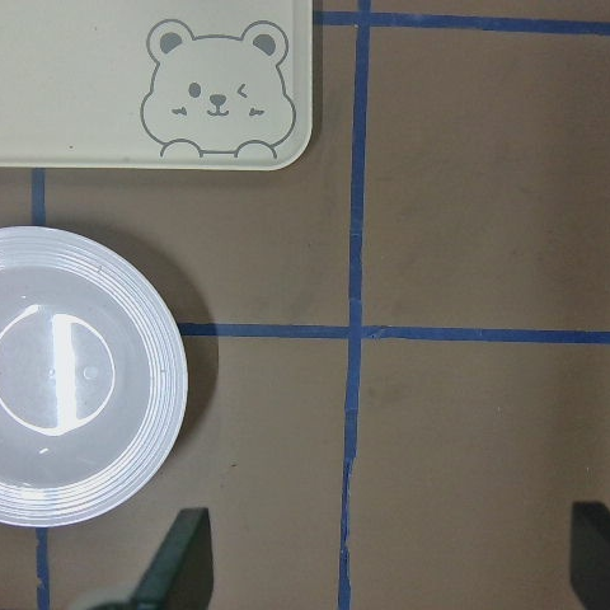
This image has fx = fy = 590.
If the hand sits mid-frame, which side of it, right or left, has more room to spare because of the white round plate at (62, 374)? Right.
To retreat from the tray at (51, 83), should a gripper at the image's centre head left or right in the picture? Right.
